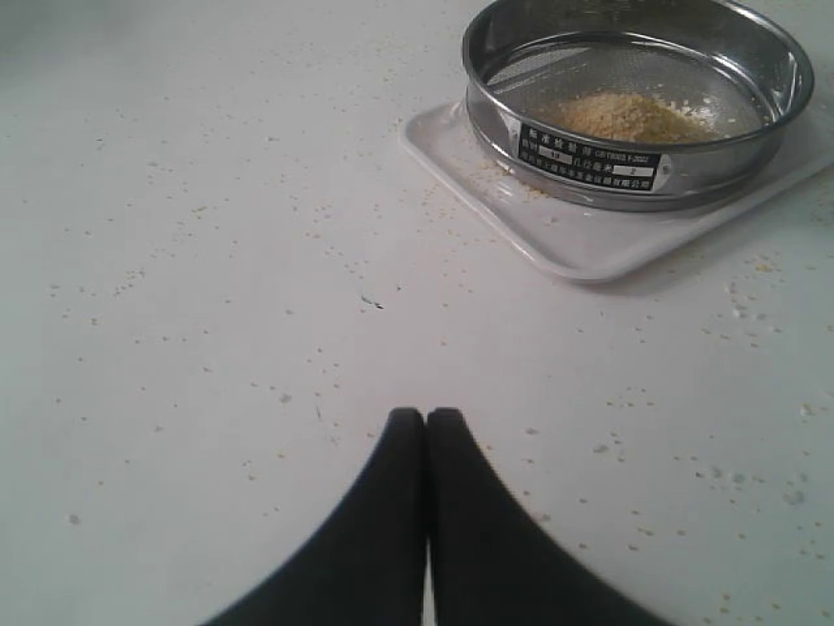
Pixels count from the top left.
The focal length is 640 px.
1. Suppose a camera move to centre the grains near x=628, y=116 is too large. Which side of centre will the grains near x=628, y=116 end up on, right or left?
left
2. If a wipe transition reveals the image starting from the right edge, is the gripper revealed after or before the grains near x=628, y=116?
after
